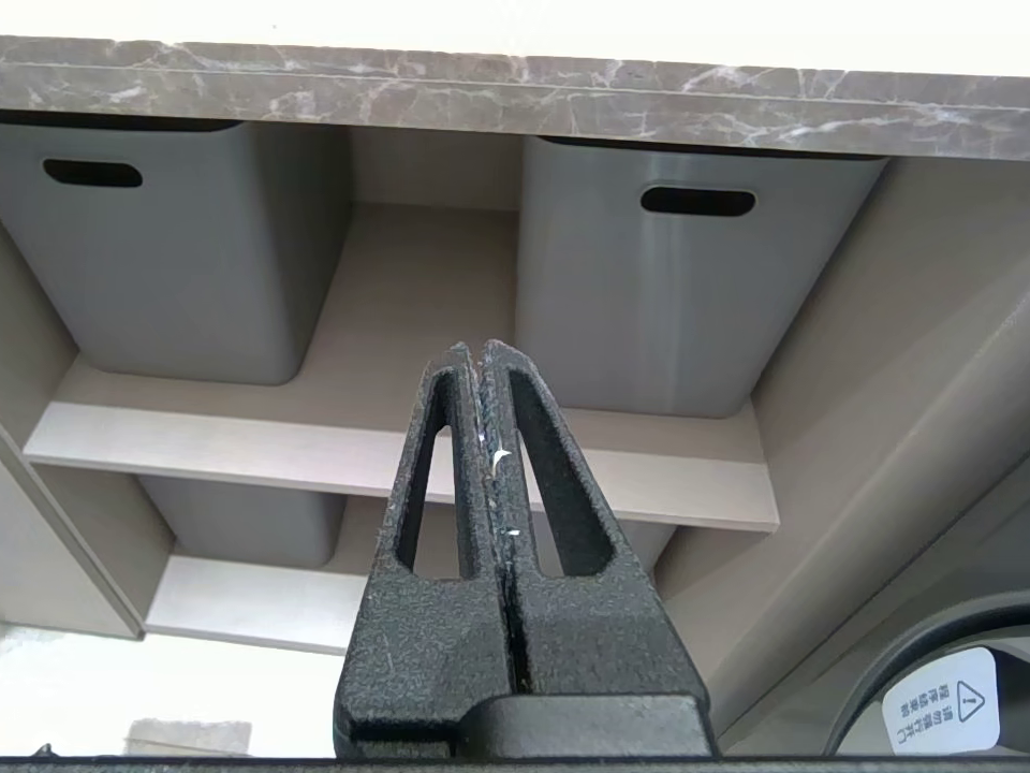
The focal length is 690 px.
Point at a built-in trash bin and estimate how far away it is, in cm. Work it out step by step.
Position in the image: (677, 243)
Endpoints: (517, 270), (810, 288)
Size in the image = √((810 - 517)² + (288 - 270)²) = 294 px
Real size ≈ 22.9 cm
Depth = focal length · real size / size in the image = 690 · 22.9 / 294 = 53.7 cm
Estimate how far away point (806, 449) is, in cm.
57.4
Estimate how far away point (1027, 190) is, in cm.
35.4
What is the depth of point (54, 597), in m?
0.902
